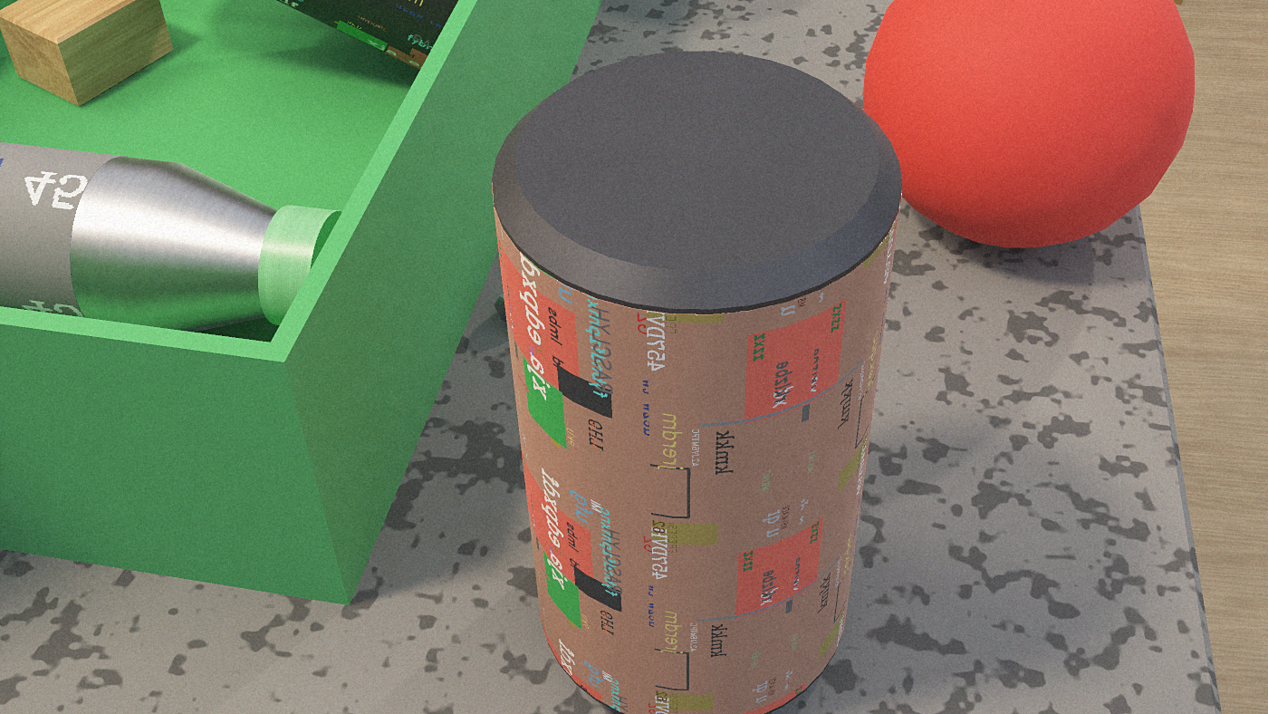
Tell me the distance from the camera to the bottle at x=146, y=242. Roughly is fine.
Approx. 35 cm
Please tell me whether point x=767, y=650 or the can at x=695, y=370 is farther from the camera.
Point x=767, y=650
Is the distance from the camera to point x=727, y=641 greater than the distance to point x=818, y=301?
Yep
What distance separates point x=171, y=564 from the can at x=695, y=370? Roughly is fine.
Approx. 16 cm
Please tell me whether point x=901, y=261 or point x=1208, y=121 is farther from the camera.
Point x=1208, y=121
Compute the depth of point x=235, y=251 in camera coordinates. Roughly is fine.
Approx. 35 cm
